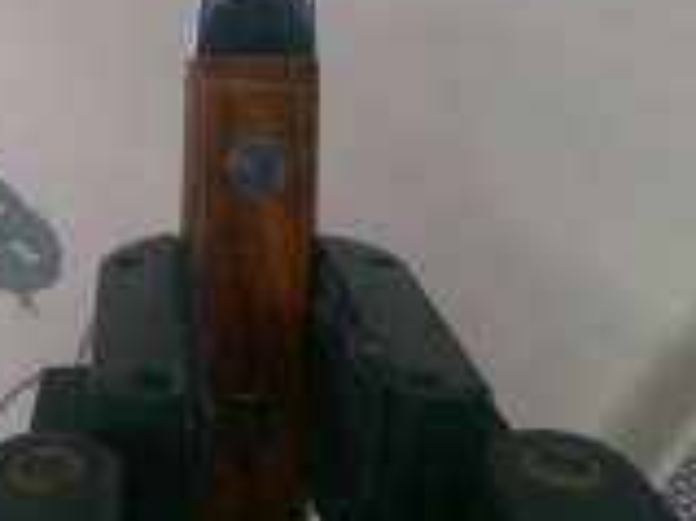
How far does the point at (234, 155) lie from the point of view of this shot?
89 mm.
How far does the point at (571, 107) lie from the point of view of this shot?
170 mm.
How far does the point at (426, 505) lie from the point of view of this shot?
78 mm.
How far does the point at (654, 391) lie from the point of view of this shot?
165 mm.
How far does the point at (269, 391) lie from the point of view of this shot?
91 mm.
